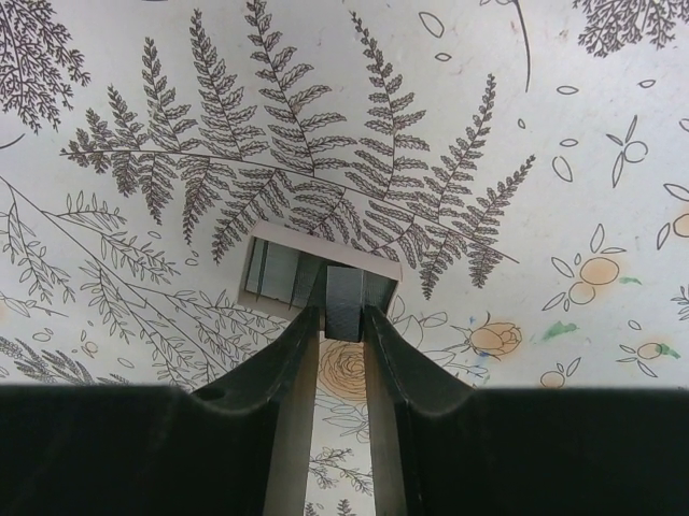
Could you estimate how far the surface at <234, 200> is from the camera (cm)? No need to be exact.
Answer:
It's about 15 centimetres away.
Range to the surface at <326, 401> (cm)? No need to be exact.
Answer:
That's 19 centimetres.
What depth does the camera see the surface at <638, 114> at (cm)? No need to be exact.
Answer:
12 centimetres or so.
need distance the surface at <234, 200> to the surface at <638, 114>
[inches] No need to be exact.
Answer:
Close to 5 inches.
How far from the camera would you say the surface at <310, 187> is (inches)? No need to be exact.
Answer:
Roughly 6 inches.
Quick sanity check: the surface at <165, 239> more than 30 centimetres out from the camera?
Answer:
No
